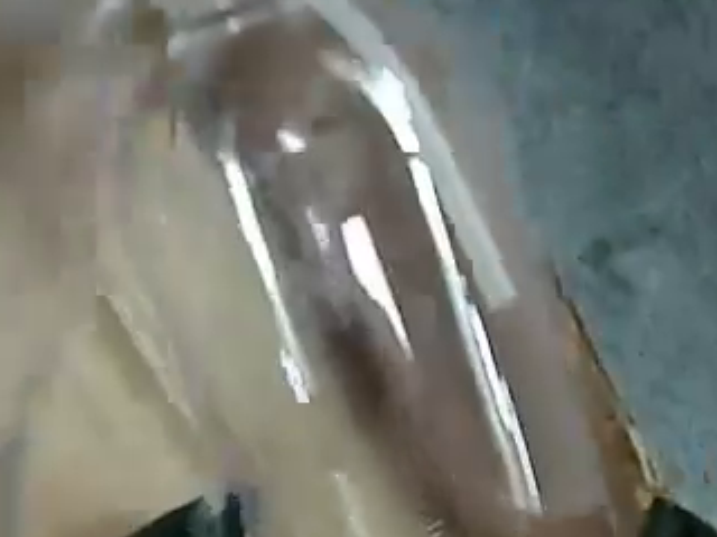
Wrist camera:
* **the point at (684,453) depth from viewpoint (centimetres):** 17.3
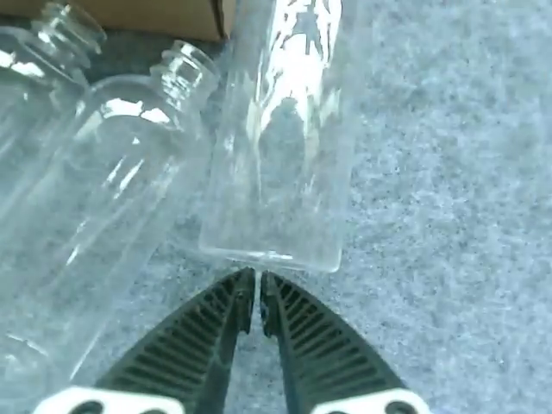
* **the box near (137,14) depth from viewpoint (centimetres):** 13.6
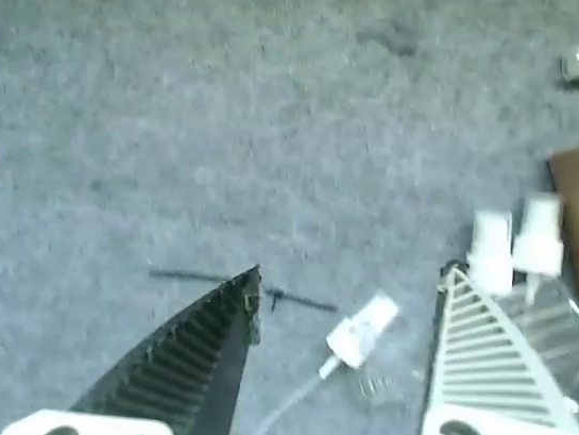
* **the point at (491,39) depth from viewpoint (centimetres):** 25.9
